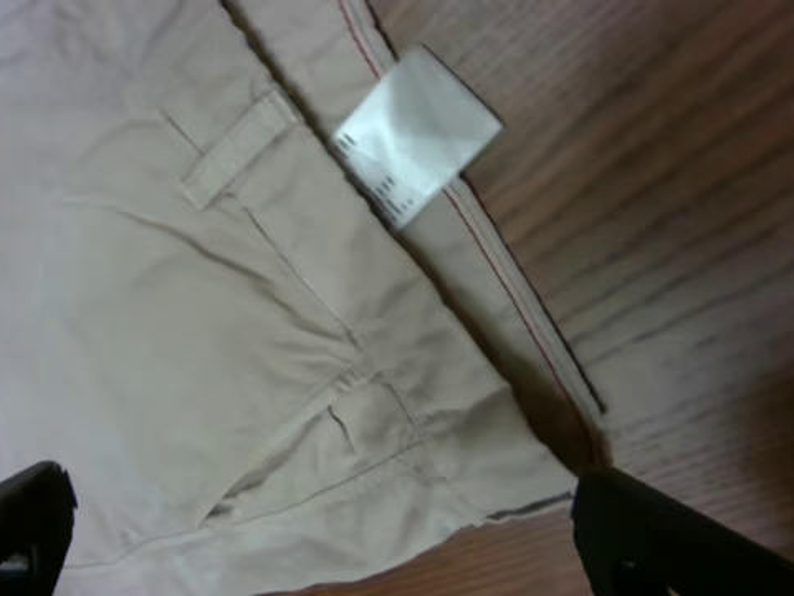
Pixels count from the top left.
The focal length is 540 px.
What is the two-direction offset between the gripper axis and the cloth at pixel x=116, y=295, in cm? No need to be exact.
10 cm to the left and 3 cm down.
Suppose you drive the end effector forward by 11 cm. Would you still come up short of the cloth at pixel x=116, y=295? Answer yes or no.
Yes.
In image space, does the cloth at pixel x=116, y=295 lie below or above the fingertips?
Above.
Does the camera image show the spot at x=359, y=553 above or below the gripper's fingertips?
Below.
